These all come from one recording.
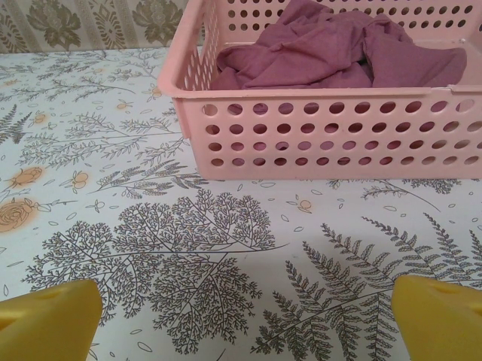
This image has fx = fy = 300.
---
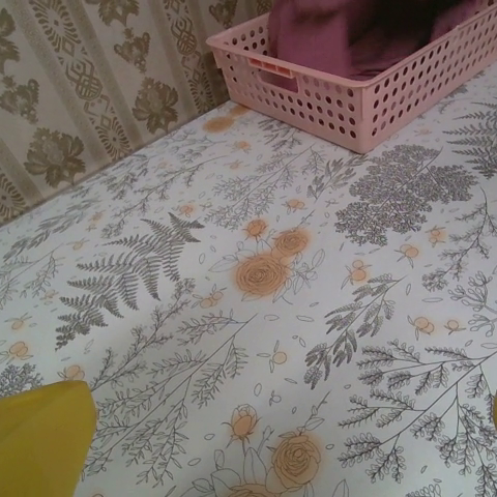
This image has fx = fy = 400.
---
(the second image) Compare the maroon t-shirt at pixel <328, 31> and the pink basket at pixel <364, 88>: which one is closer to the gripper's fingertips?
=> pink basket
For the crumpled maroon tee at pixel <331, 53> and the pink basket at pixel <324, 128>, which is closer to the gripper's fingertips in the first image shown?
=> pink basket
